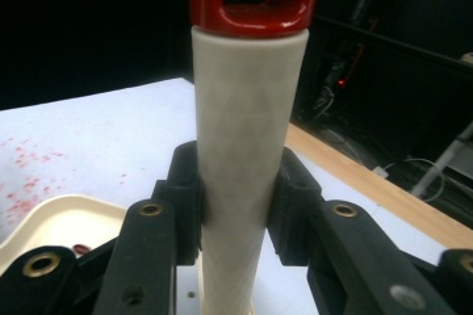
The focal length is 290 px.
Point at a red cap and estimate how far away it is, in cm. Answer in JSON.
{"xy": [273, 17], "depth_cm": 5.9}
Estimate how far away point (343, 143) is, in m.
1.772
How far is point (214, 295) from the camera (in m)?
0.121
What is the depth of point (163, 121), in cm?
41.5
